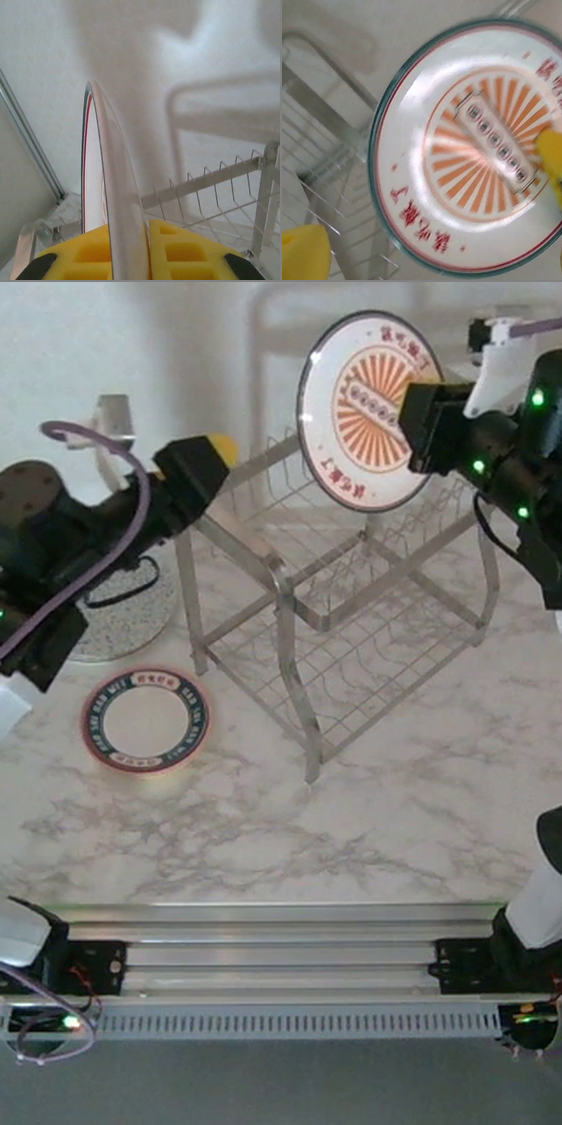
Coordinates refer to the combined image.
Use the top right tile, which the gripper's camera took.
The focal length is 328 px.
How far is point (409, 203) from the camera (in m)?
0.215
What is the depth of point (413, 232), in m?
0.216
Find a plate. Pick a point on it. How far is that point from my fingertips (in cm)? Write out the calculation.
Where the fingertips would meet: pixel (445, 243), depth ≈ 9.5 cm
Plate: pixel (485, 147), depth ≈ 23.3 cm
Ahead = object depth − fingertip depth = 23.3 − 9.5 = 13.8 cm
Right of the fingertips ≈ 3.0 cm
Down from the fingertips ≈ -2.5 cm
Distance = √(ahead² + right² + down²) = √(13.8² + 3.0² + (-2.5)²) = 14.3 cm
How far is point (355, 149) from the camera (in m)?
0.490
